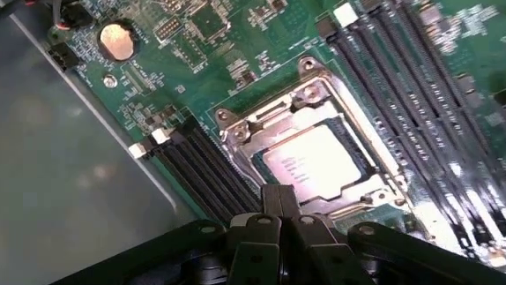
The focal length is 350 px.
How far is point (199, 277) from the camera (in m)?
0.099
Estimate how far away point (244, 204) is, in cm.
21.4
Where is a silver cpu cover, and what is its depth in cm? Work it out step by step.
Location: (312, 137)
Edge pixels: (277, 179), (368, 120)
Size in pixels = √((368 − 277)² + (179 − 120)²) = 108 px
Physical size ≈ 5.9 cm
Distance from the camera = focal length × physical size / size in pixels = 350 × 5.9 / 108 = 19.1 cm
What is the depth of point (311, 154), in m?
0.182
